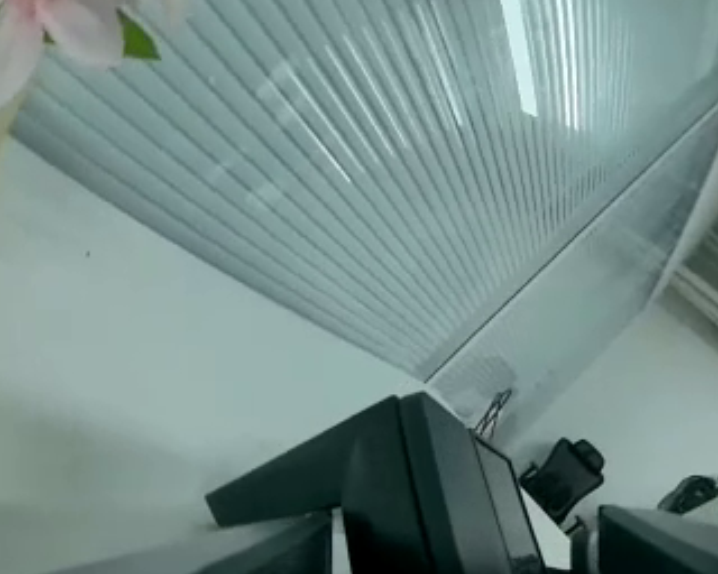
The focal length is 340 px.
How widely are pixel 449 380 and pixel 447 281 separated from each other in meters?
0.378

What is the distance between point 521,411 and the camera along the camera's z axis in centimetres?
173.0

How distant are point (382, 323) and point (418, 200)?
243mm

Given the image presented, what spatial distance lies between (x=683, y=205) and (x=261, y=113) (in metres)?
1.751

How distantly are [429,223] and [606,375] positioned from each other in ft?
7.618

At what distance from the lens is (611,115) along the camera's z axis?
0.547 m

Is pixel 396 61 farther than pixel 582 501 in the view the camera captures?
No

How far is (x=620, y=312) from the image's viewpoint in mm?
1615

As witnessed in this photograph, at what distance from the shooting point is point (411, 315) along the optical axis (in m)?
0.661

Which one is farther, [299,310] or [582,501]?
[582,501]

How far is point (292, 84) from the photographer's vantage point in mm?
335

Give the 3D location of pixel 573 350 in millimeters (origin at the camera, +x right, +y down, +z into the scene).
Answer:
(1095, 311, 1492)

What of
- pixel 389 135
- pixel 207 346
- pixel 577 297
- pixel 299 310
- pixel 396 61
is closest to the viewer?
pixel 207 346

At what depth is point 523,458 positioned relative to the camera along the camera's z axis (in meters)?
2.059

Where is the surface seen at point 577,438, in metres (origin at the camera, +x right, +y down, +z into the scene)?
(1.526, 1.076, 1.912)

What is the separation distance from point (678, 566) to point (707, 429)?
288.4cm

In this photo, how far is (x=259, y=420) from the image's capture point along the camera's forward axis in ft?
0.915

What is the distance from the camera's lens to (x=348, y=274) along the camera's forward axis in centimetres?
53.2

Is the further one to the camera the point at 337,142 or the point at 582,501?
the point at 582,501

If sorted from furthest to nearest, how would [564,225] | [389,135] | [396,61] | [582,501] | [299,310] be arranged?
1. [582,501]
2. [564,225]
3. [299,310]
4. [389,135]
5. [396,61]

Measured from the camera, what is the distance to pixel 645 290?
1.679 metres

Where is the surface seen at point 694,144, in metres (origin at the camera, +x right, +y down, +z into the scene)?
(1.083, -0.565, 0.781)

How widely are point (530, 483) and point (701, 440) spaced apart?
4.404 feet
